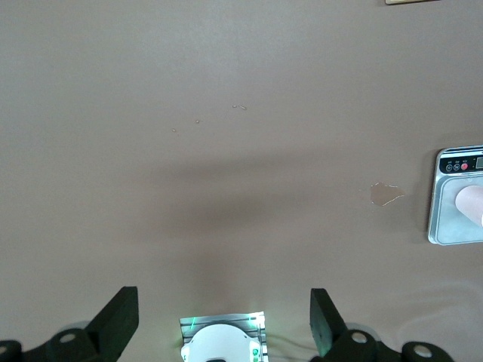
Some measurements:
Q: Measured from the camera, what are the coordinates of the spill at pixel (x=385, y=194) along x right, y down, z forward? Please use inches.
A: (11.3, 0.8, 23.2)
